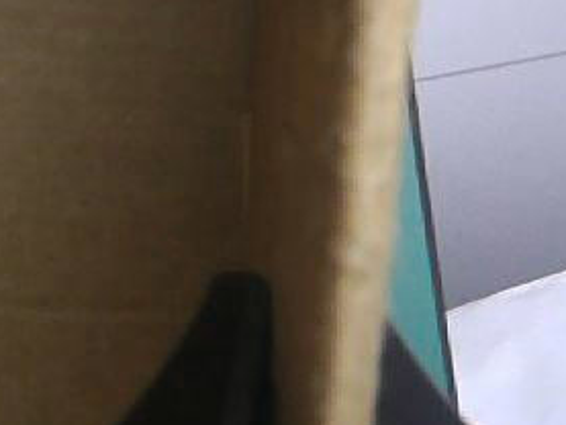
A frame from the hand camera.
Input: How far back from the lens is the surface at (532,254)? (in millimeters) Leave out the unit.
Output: 447
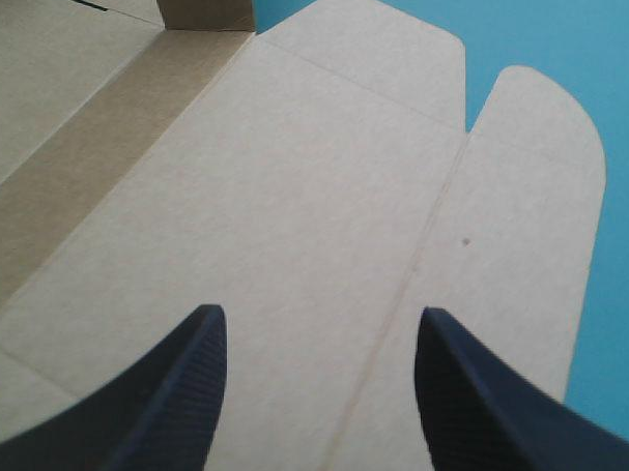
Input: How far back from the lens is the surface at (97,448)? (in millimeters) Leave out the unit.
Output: 66
